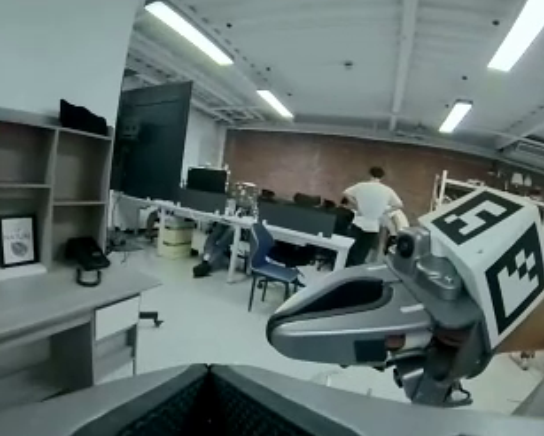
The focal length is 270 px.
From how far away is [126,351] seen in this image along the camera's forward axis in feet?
3.01

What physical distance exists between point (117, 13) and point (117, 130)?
2.398ft

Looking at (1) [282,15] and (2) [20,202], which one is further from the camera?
(1) [282,15]

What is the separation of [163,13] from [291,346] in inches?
96.61

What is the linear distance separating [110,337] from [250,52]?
3583mm

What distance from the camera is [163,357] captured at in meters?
1.49

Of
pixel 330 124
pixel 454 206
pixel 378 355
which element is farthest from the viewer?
pixel 330 124

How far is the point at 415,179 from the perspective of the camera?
5.13m

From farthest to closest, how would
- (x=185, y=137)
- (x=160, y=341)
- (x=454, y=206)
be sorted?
(x=160, y=341) > (x=185, y=137) > (x=454, y=206)

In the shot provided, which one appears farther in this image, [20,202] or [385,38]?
[385,38]

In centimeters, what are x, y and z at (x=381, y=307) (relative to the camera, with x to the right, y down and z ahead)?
(7.4, 5.7, 17.0)

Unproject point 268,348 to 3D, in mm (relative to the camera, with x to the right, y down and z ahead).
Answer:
(-1, 971, 1883)

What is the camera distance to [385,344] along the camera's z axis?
158 mm

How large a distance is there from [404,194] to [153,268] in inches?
186.32

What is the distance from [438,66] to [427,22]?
2.853ft

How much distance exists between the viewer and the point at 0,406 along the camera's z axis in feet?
1.67

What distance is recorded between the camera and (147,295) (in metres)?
2.28

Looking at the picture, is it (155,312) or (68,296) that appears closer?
(68,296)

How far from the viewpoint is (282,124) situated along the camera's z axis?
5496 millimetres

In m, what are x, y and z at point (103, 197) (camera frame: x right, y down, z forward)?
(-0.724, -0.097, 1.012)

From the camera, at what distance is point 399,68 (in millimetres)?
2802

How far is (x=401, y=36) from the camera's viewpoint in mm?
2186

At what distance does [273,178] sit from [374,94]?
2530 millimetres
